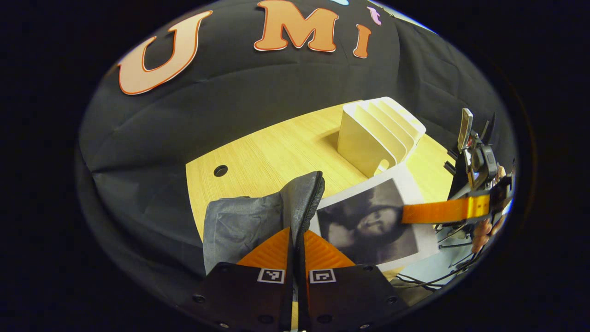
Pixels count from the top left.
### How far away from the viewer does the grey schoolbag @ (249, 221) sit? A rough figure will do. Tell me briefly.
From the viewpoint of this photo, the grey schoolbag @ (249, 221) is 32 cm away.

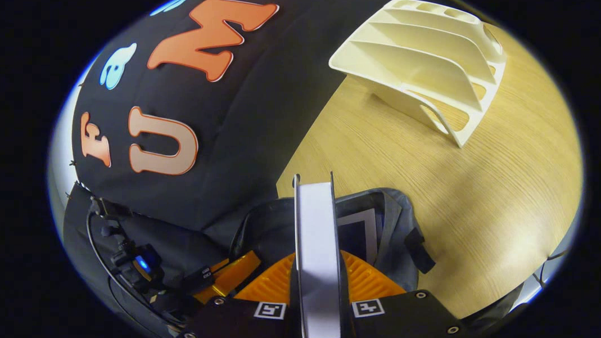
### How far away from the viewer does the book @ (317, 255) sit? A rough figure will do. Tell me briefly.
From the viewpoint of this photo, the book @ (317, 255) is 12 cm away.

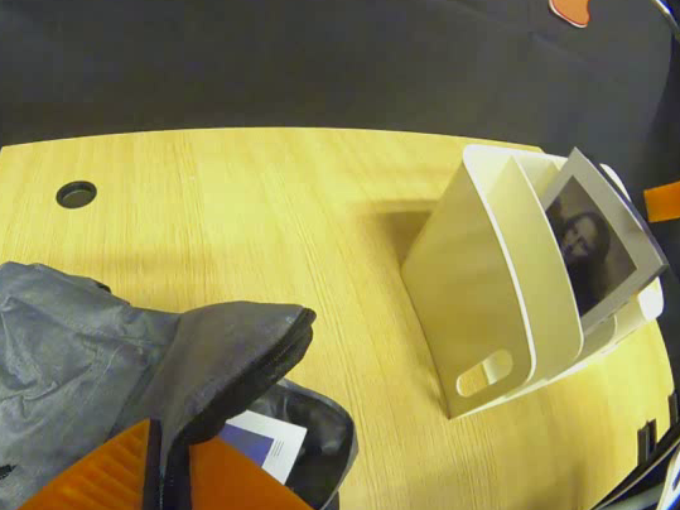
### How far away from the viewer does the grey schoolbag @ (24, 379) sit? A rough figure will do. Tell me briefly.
From the viewpoint of this photo, the grey schoolbag @ (24, 379) is 25 cm away.

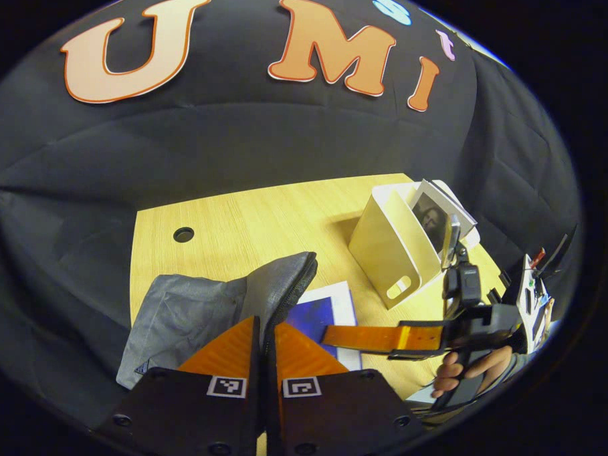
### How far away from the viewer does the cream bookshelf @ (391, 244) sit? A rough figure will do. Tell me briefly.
From the viewpoint of this photo, the cream bookshelf @ (391, 244) is 41 cm away.

